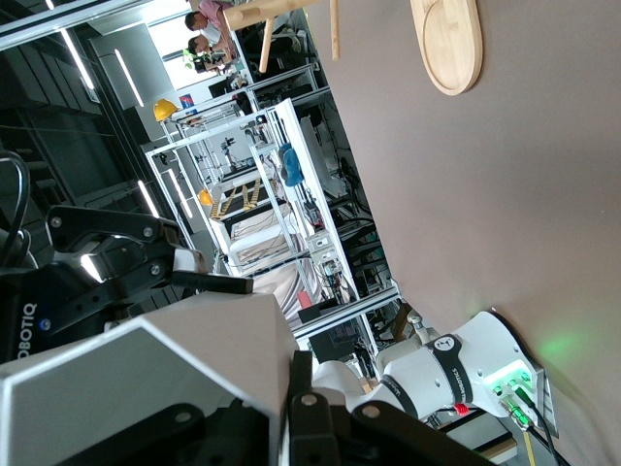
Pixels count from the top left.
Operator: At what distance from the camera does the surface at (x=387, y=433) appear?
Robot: Depth: 100 mm.
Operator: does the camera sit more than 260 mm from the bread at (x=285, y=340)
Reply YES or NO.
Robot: I don't see the bread anywhere in the frame.
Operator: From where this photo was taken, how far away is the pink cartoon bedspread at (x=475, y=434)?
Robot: This photo doesn't show any pink cartoon bedspread.
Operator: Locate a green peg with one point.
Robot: I can't tell, because I don't see any green peg.
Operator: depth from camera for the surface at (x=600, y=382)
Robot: Maybe 530 mm.
